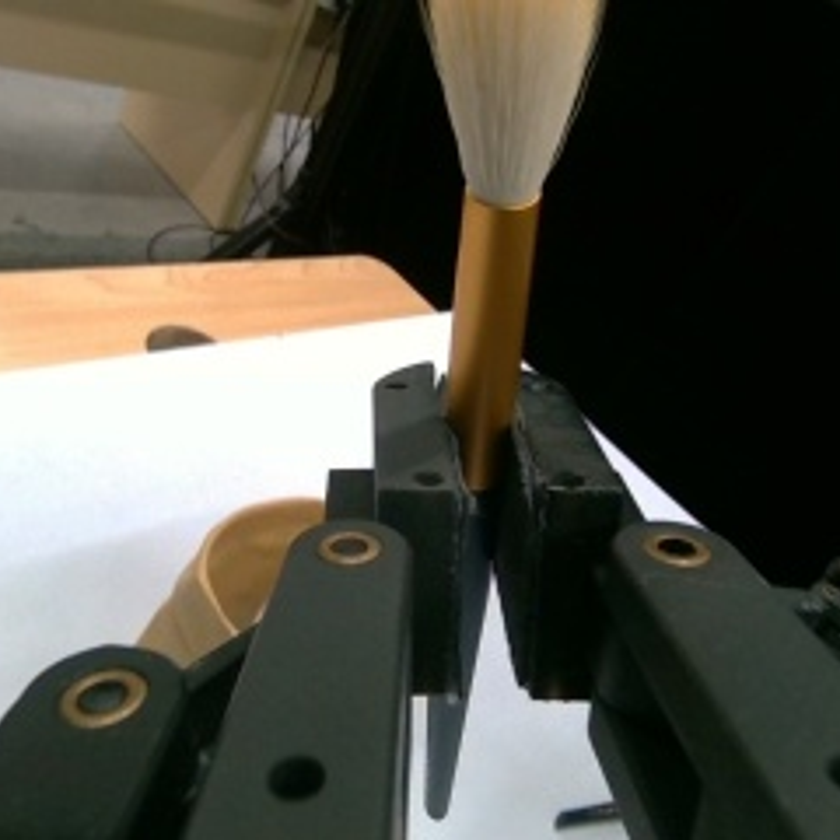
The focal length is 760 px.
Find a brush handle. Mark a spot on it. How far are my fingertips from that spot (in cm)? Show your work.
Where the fingertips would meet: at (456, 433), depth ≈ 11.2 cm
Brush handle: at (498, 229), depth ≈ 8.4 cm
Forward = object depth - fingertip depth = 8.4 - 11.2 = -2.8 cm
Right of the fingertips ≈ 0.2 cm
Down from the fingertips ≈ -2.3 cm
Straight-line distance = sqrt(forward^2 + right^2 + down^2) = sqrt((-2.8)^2 + 0.2^2 + (-2.3)^2) = 3.6 cm
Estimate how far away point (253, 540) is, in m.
0.25
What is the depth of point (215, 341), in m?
0.47
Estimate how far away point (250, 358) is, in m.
0.44
